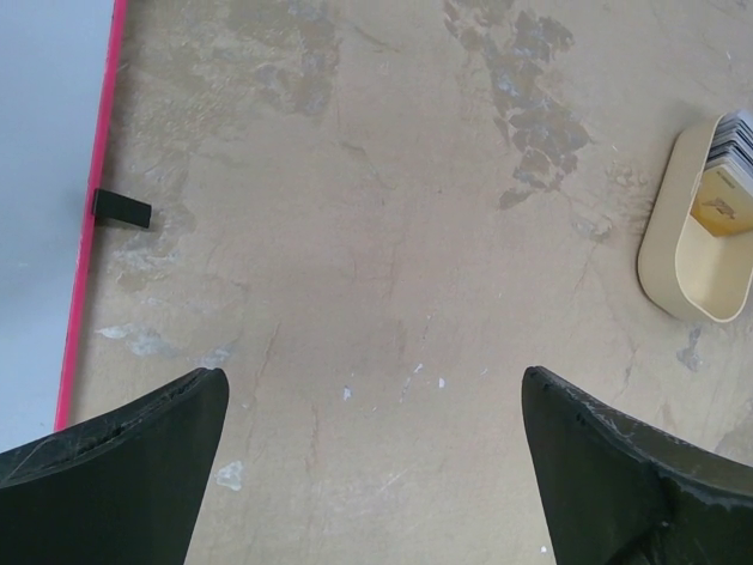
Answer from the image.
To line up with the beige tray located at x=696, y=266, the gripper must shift right.
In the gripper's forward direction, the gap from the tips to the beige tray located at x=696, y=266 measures 26.6 centimeters.
